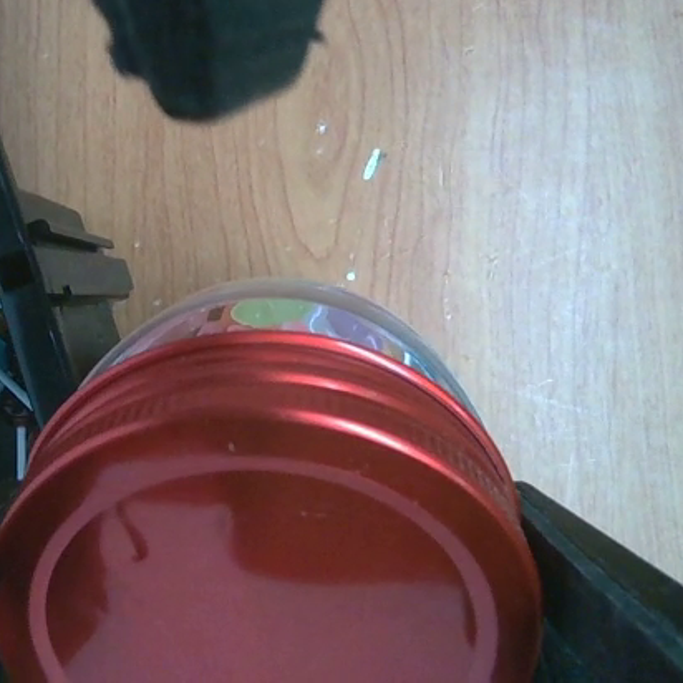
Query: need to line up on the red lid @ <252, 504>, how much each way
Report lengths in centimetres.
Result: left 0.2 cm / up 2.0 cm
